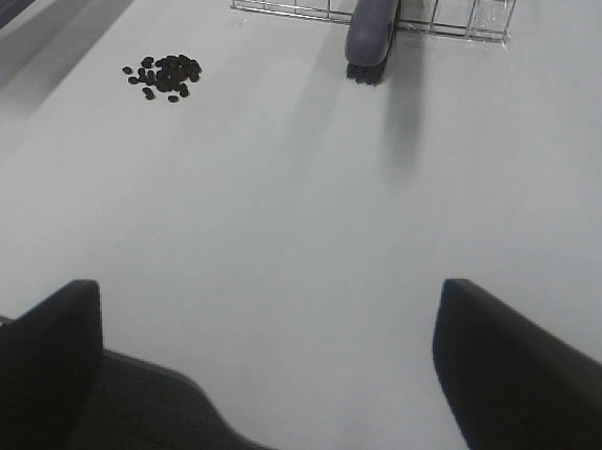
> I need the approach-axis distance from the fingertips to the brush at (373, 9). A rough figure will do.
Roughly 11 inches ahead of the tips.
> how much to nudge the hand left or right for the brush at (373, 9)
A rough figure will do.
Roughly 3 inches right for the brush at (373, 9).
